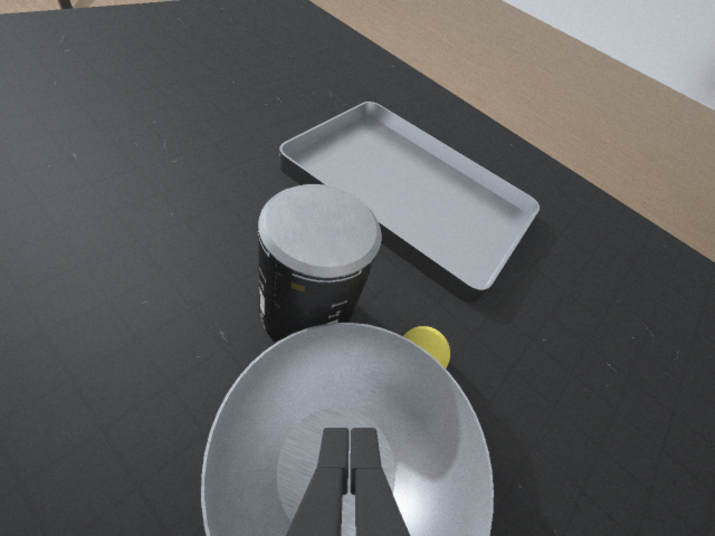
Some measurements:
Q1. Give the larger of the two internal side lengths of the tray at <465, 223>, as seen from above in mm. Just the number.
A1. 258

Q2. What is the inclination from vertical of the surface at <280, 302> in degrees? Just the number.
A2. 0

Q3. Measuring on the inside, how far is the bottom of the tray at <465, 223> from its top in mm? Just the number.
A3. 20

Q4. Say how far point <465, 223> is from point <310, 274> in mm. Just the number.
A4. 264

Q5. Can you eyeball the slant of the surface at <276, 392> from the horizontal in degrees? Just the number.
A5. 54

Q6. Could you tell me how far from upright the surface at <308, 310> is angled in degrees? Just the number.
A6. 0

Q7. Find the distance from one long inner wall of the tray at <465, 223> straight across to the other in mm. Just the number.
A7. 177

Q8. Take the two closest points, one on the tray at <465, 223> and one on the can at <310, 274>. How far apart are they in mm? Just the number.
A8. 75

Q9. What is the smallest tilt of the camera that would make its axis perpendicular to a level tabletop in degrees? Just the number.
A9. 38

